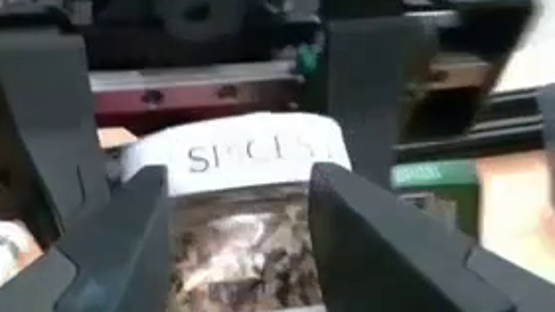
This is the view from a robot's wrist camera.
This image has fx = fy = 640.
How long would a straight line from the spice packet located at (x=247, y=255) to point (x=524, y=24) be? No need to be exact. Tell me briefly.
About 11 cm.
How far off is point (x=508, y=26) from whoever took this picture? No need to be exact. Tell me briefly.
It's 18 cm away.
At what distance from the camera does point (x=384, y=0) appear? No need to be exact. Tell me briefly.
Roughly 16 cm.
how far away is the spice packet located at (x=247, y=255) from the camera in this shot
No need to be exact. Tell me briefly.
I'd estimate 12 cm.
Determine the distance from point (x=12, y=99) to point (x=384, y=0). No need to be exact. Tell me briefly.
Approximately 9 cm.
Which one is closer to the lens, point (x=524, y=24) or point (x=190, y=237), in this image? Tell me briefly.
I'd say point (x=190, y=237).
